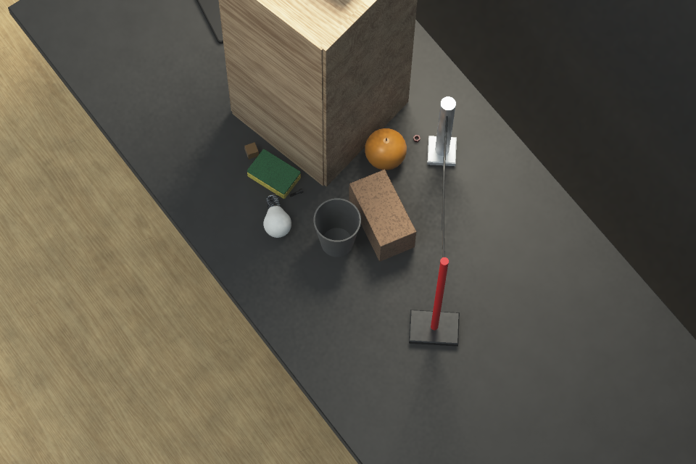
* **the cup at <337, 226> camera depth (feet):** 11.6
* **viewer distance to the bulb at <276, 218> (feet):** 11.5
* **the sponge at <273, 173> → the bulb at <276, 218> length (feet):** 0.4
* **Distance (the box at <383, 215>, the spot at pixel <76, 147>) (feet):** 3.8
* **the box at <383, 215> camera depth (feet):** 11.4
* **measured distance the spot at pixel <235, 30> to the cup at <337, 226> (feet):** 1.6
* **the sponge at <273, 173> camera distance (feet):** 11.7
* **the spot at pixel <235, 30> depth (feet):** 10.8
